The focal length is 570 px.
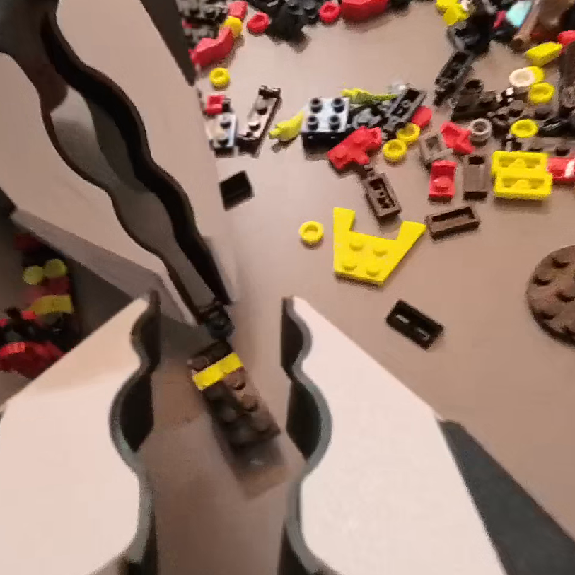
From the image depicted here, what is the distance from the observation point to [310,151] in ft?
0.742

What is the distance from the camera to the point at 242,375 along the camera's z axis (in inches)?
6.81

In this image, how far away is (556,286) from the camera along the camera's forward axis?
7.32 inches

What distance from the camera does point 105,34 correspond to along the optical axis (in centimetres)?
15.8

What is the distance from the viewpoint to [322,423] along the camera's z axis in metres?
0.095
